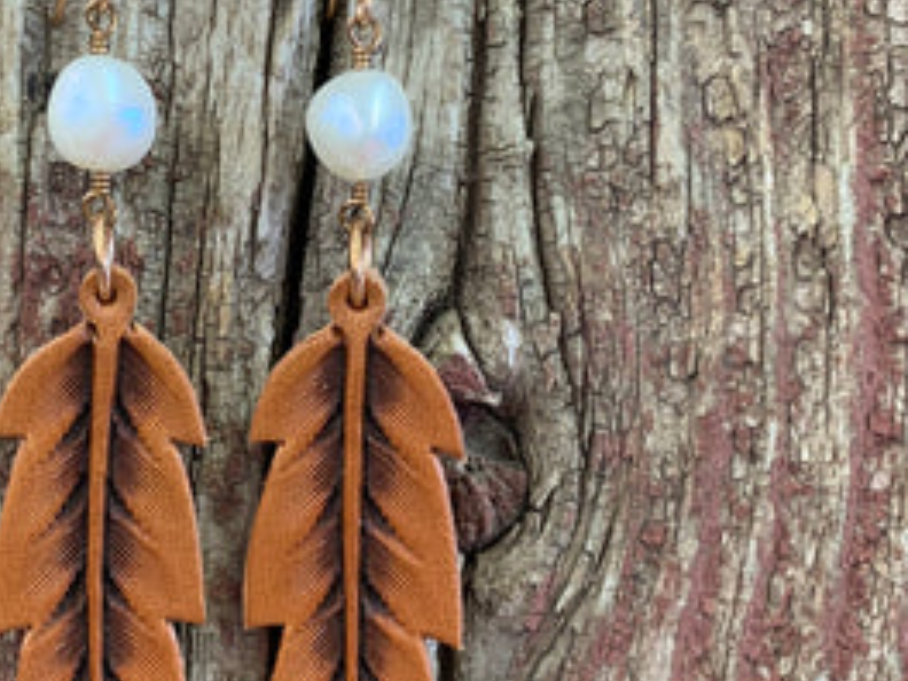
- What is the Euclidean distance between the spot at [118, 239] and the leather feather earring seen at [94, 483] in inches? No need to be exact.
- 1 inch
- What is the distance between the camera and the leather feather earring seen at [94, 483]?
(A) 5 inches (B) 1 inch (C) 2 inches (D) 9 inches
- (D) 9 inches
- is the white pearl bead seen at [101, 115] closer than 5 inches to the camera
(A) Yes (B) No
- (B) No
